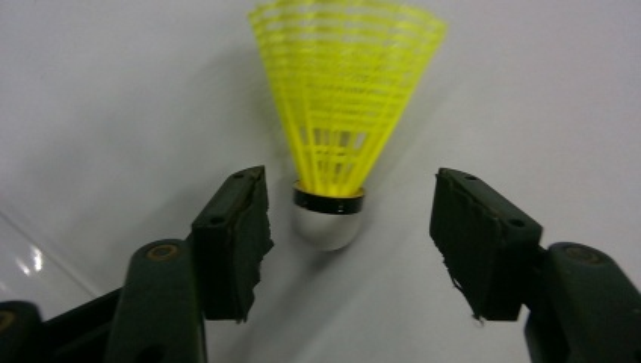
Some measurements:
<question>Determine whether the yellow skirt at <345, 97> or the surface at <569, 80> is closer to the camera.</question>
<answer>The yellow skirt at <345, 97>.</answer>
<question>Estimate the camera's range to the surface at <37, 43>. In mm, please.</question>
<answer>127 mm.</answer>
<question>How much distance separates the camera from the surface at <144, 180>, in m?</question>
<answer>0.130 m.</answer>
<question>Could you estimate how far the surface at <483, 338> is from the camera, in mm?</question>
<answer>142 mm.</answer>
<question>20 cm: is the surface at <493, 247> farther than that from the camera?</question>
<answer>Nope.</answer>
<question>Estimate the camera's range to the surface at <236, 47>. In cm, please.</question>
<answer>13.4 cm.</answer>
